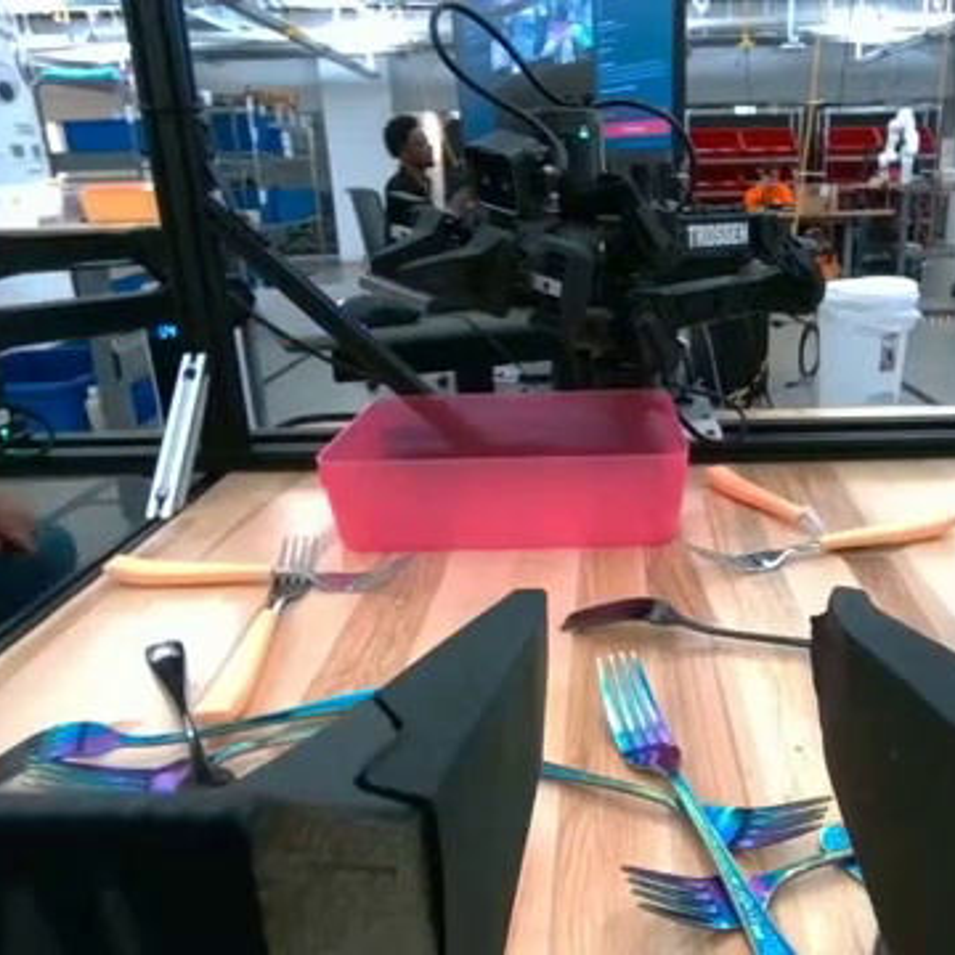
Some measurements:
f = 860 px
**Homework: in the wrist camera image, how far above or below the gripper axis is the blue fork @ (643, 733)? (Unit: mm)**
down: 182

